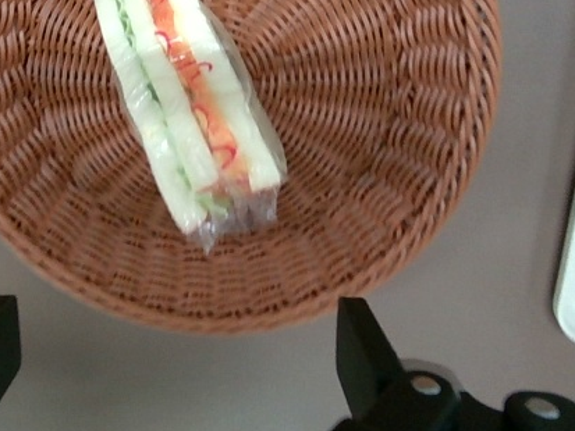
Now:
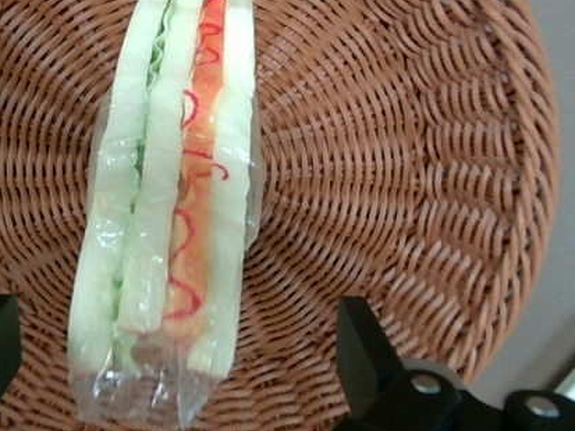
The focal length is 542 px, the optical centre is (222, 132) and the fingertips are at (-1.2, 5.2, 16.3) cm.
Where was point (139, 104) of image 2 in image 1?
[133, 60]
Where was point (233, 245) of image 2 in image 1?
[236, 103]
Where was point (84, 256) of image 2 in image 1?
[153, 167]
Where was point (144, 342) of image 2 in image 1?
[216, 191]
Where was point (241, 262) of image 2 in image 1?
[250, 111]
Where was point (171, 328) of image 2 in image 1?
[226, 174]
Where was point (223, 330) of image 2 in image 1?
[259, 156]
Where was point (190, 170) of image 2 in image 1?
[186, 78]
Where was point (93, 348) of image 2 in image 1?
[190, 211]
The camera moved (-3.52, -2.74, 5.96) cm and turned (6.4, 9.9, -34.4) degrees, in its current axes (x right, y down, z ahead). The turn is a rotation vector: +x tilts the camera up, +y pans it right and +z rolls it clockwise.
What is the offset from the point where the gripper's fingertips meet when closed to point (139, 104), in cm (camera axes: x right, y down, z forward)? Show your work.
Match in image 1: (133, 60)
Lens distortion: small
With the camera's turn undone = (133, 60) rotated by (-6.4, -9.9, 34.4) degrees = (81, 50)
Shift in x = 81 - 139 = -58 px
Pixels from centre = 81 - 222 = -141 px
Depth = (focal length * move right - pixels from centre * move ahead) / shift = (542 * (-3.52) - (-141) * 5.96) / (-58) = (-1907.84 - (-840.36)) / (-58) = -1067.48 / (-58) = 18.4 cm
Right of the camera = (x - centre x) * depth / focal length = (139 - 222) * 18.4 / 542 = -2.8 cm
Down from the camera = (y - centre y) * depth / focal length = (104 - 132) * 18.4 / 542 = -1.0 cm
Offset = (right, down, depth) - fingertips = (-2.8, -1.0, 18.4) - (-1.2, 5.2, 16.3) = (-1.6, -6.2, 2.1) cm
If I closed now, would that point be between the fingertips? no
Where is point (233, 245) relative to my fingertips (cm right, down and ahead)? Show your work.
Match in image 1: (236, 103)
Lens distortion: small
With the camera's turn undone = (236, 103) rotated by (-6.4, -9.9, 34.4) degrees = (144, 146)
Shift in y = 146 - 245 = -99 px
Pixels from centre = 146 - 132 = 14 px
Depth = (focal length * move down - pixels from centre * move ahead) / shift = (542 * (-2.74) - 14 * 5.96) / (-99) = (-1485.08 - 83.44) / (-99) = -1568.52 / (-99) = 15.8 cm
Right of the camera = (x - centre x) * depth / focal length = (233 - 222) * 15.8 / 542 = 0.3 cm
Down from the camera = (y - centre y) * depth / focal length = (245 - 132) * 15.8 / 542 = 3.3 cm
Offset = (right, down, depth) - fingertips = (0.3, 3.3, 15.8) - (-1.2, 5.2, 16.3) = (1.5, -1.9, -0.5) cm
If I closed now, would that point be between the fingertips? no
